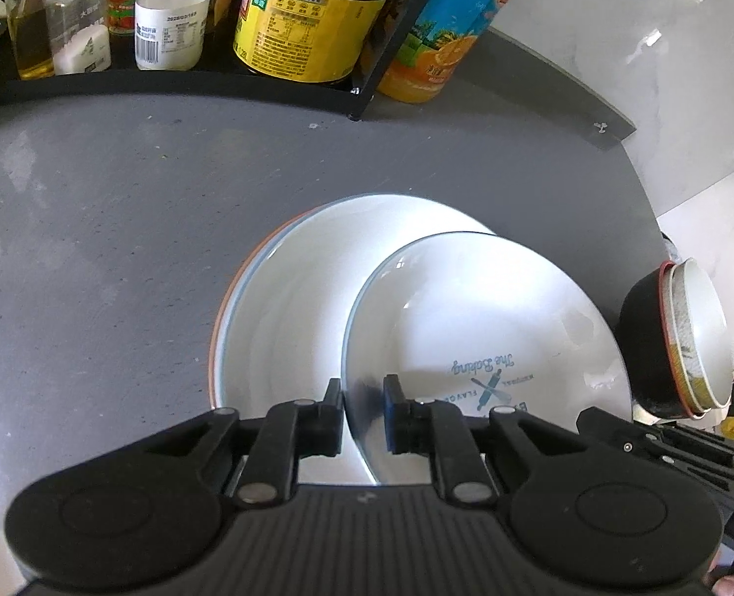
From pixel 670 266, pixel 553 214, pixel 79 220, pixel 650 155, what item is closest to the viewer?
pixel 79 220

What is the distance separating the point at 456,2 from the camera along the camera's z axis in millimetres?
195

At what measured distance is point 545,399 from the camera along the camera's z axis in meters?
0.191

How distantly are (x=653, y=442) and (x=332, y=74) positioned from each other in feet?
1.007

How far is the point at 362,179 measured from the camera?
255mm

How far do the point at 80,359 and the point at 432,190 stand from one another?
27.0 cm

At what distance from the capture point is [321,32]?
0.189 metres

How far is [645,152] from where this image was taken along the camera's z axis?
0.612 metres

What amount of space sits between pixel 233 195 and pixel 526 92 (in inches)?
17.41

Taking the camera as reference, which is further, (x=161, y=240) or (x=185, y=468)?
(x=161, y=240)

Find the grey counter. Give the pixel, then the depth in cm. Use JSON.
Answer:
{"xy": [98, 245], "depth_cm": 17.0}

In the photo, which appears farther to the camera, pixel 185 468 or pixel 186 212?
pixel 186 212

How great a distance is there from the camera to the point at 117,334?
0.162 metres

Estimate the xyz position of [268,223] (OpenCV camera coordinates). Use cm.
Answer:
(-6.0, -4.6, 21.6)

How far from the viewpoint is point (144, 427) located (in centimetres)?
15.4

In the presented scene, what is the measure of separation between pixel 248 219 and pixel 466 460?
0.188m

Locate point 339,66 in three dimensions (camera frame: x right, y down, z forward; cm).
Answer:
(-2.0, -16.8, 22.7)

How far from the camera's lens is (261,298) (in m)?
0.162
